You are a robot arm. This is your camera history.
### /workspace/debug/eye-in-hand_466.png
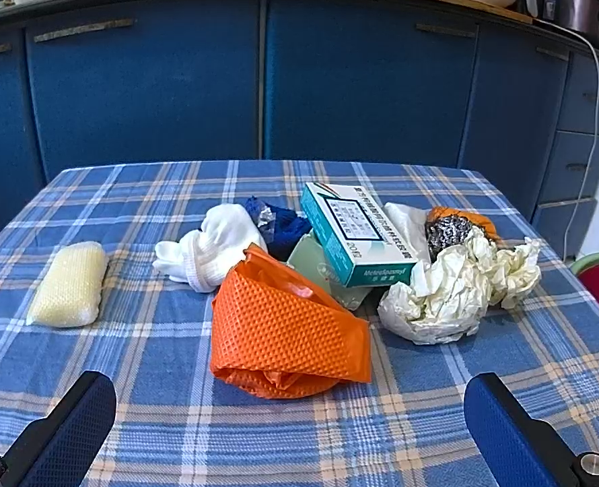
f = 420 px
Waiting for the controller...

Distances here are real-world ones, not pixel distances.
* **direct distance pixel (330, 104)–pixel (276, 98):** 4.0 in
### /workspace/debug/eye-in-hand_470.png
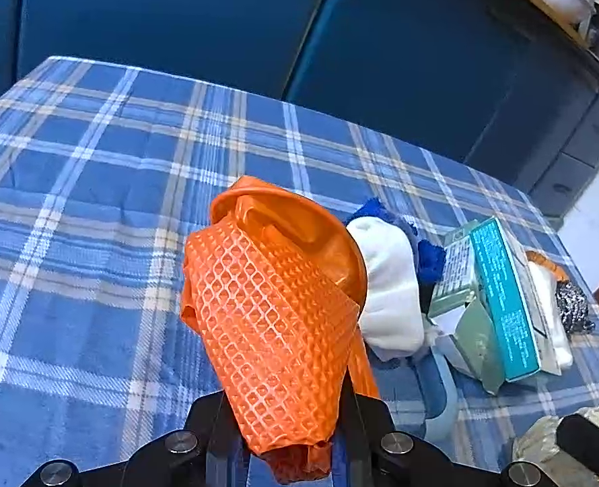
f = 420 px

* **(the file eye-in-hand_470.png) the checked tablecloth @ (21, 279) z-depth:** 6.4 in
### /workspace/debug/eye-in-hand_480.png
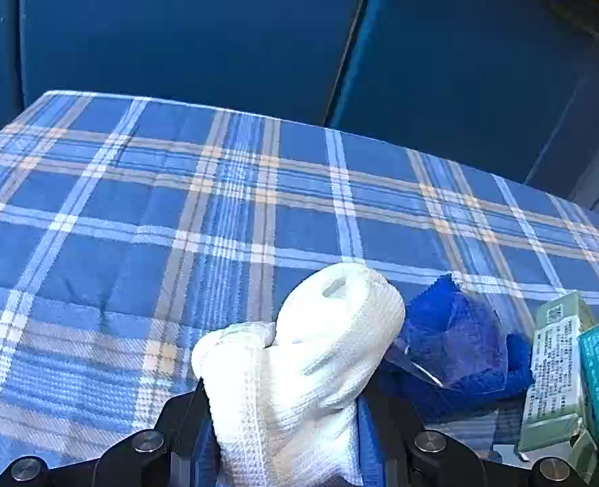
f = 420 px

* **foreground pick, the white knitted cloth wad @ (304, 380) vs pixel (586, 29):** The white knitted cloth wad @ (304, 380)
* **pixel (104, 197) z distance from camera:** 8.2 in
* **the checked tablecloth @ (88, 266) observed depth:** 6.8 in
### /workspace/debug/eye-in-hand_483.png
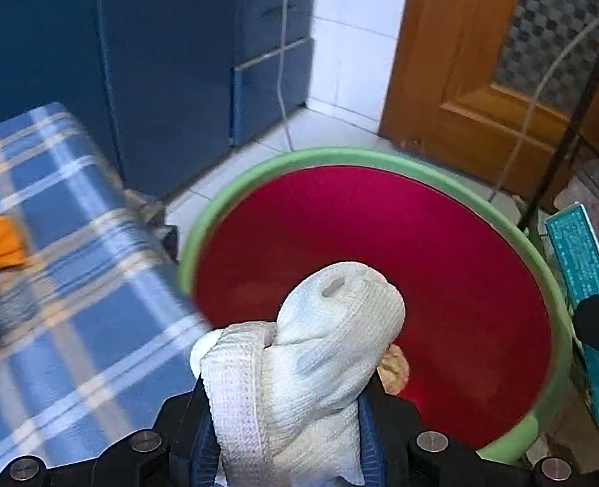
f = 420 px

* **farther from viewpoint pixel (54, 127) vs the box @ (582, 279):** Pixel (54, 127)
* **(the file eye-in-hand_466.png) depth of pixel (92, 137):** 23.4 in
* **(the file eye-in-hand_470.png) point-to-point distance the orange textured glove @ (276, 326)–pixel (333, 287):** 0.9 in
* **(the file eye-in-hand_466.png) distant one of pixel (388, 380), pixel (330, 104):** Pixel (330, 104)
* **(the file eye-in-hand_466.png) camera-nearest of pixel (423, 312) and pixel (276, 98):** Pixel (423, 312)
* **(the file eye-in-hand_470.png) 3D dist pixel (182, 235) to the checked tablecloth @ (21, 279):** 3.5 in
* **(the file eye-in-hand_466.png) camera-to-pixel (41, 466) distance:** 2.5 in
